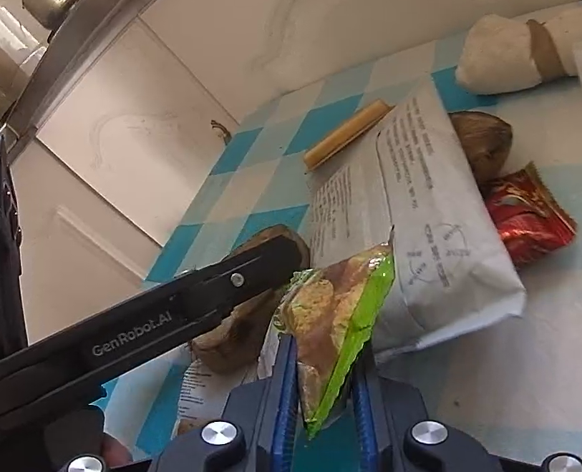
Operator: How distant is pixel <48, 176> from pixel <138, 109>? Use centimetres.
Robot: 30.7 centimetres
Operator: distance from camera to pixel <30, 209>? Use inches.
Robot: 26.7 inches
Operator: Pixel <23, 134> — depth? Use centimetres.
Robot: 65.1 centimetres
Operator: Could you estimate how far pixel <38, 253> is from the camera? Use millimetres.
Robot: 683 millimetres
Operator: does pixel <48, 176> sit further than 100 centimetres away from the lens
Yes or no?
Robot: No
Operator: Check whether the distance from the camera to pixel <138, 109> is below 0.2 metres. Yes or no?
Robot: No
